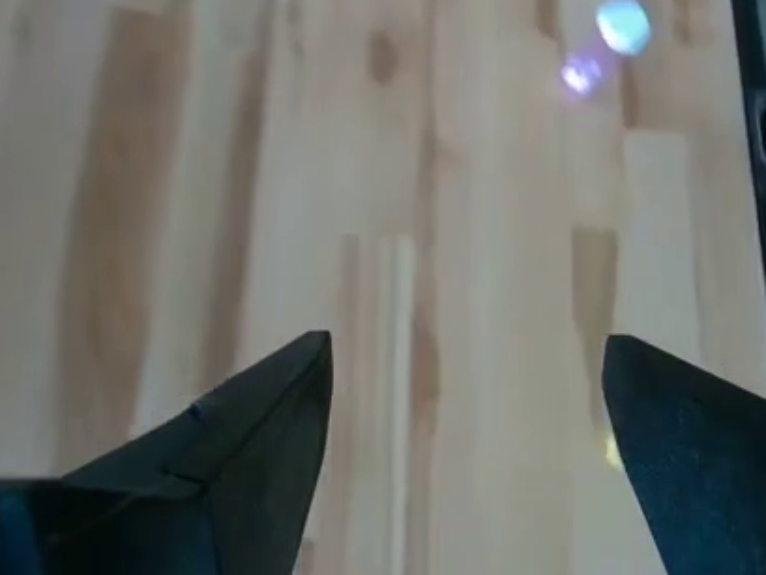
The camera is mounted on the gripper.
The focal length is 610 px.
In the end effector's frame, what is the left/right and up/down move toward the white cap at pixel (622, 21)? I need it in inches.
Right 3.8 inches, up 2.5 inches.
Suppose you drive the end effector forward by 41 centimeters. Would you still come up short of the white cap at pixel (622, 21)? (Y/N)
N.
